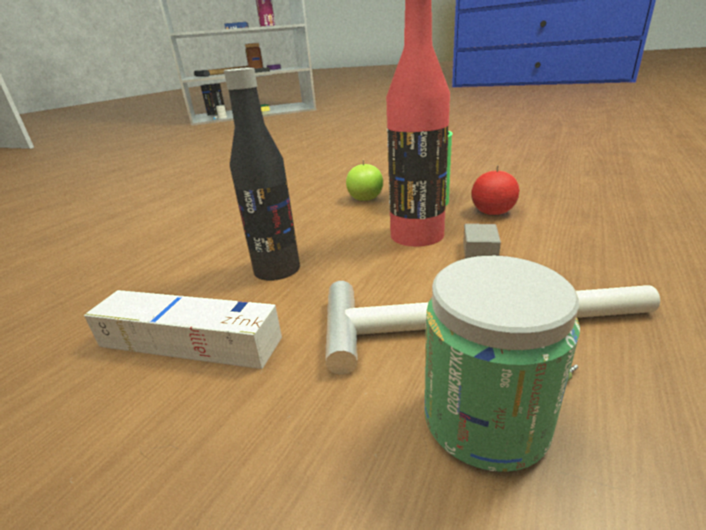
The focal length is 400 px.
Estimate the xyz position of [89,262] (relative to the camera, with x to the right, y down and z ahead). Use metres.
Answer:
(-0.377, -0.003, 0.568)

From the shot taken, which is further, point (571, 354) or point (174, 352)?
point (174, 352)

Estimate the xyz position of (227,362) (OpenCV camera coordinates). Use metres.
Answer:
(-0.113, 0.088, 0.358)

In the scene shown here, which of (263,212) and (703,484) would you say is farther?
(263,212)

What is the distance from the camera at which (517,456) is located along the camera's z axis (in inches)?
9.48

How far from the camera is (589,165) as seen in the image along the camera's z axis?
78.9cm

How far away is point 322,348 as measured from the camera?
1.213 feet

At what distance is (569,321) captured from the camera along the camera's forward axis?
0.21 metres

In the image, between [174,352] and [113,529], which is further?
[174,352]

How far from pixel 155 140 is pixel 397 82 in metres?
1.22

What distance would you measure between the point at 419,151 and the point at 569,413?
316 mm

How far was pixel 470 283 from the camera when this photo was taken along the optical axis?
0.24 m

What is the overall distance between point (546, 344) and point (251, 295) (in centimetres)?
33.5

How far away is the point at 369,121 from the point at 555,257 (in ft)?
3.53

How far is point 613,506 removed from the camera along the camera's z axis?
9.07 inches

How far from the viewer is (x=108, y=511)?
0.819 feet

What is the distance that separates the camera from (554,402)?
0.23m
